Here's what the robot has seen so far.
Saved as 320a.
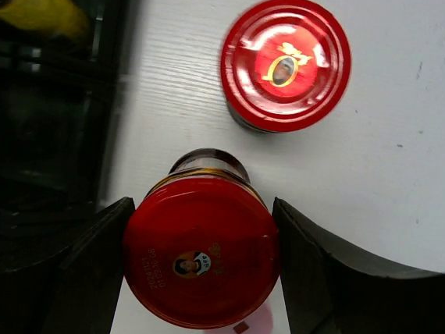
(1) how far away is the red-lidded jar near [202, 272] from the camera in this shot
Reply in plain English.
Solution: The depth is 117 mm.
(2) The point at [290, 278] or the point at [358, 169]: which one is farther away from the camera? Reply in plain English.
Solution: The point at [358, 169] lies farther out.
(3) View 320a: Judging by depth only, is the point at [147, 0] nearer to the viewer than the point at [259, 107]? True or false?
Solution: false
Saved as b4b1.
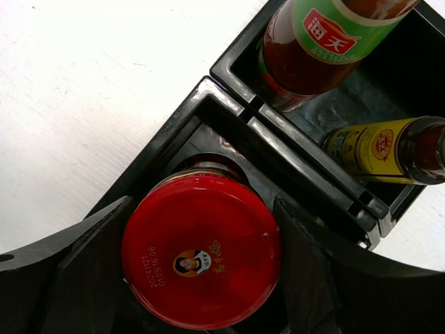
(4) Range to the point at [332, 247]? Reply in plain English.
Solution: It's about 86 mm away.
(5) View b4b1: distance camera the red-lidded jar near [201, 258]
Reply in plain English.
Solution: It's roughly 115 mm from the lens.
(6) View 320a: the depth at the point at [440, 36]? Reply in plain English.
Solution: It's 272 mm away.
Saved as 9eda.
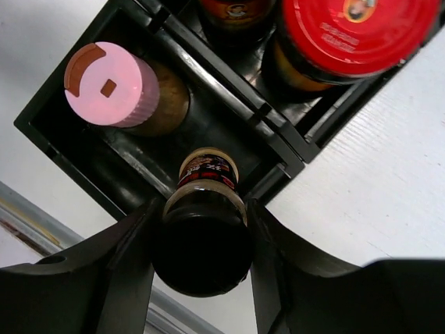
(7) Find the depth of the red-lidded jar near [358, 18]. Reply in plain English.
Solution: The red-lidded jar near [358, 18] sits about 132 mm away.
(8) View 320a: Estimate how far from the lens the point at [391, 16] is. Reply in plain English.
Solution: 272 mm, roughly.
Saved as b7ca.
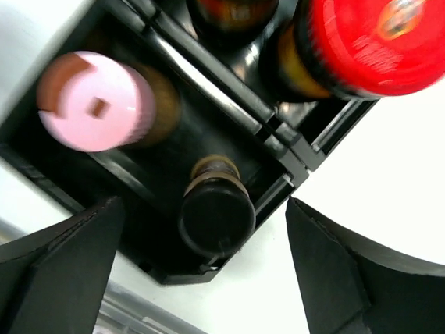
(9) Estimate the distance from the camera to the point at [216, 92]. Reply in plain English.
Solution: Around 175 mm.
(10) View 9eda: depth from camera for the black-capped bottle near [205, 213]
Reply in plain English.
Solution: Around 111 mm.
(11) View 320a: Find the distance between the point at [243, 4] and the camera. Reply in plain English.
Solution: Roughly 276 mm from the viewpoint.
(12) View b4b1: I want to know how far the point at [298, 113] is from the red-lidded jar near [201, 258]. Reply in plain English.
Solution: Somewhere around 184 mm.
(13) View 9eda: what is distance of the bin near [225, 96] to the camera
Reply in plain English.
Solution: That's 198 mm.
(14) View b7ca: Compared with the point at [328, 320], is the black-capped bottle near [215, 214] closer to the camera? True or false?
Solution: false
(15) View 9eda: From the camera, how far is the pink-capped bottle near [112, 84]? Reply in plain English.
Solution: Around 171 mm.
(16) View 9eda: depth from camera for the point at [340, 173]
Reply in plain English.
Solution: Approximately 275 mm.
